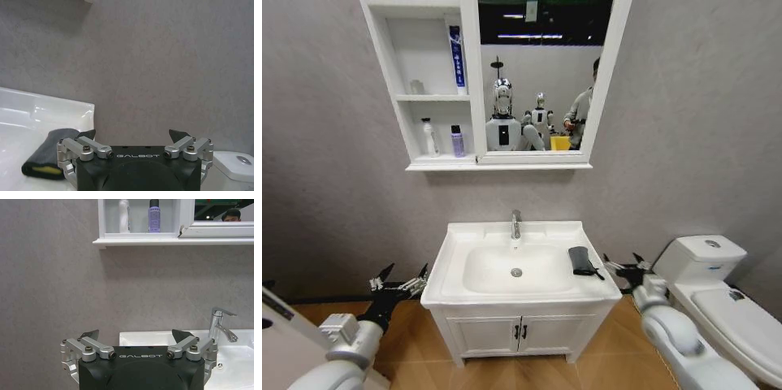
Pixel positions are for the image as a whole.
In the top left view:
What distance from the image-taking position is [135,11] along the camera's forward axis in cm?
58.8

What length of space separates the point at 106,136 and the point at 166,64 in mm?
426

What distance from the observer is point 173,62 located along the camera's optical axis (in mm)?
683

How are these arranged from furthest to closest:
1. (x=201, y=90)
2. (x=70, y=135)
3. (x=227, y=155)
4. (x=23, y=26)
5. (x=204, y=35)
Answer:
(x=227, y=155), (x=201, y=90), (x=204, y=35), (x=23, y=26), (x=70, y=135)

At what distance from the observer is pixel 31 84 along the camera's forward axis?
0.579m

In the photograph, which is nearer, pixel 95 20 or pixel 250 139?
pixel 95 20

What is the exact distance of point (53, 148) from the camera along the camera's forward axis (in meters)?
0.356

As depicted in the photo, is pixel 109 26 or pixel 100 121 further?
pixel 100 121

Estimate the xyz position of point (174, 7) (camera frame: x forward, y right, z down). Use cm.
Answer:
(61.6, 19.9, -35.7)

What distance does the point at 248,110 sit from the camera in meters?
0.864

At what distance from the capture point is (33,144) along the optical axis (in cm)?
44.6

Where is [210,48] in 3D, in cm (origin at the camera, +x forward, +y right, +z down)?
(70.4, 39.3, -22.1)

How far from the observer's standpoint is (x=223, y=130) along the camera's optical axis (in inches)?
34.13

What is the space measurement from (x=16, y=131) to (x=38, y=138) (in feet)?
0.251

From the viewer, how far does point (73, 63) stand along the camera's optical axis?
23.30 inches

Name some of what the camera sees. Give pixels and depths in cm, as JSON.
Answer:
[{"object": "towel", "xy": [49, 153], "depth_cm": 34.2}]

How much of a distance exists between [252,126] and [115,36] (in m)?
0.939

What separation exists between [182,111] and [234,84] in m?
0.309
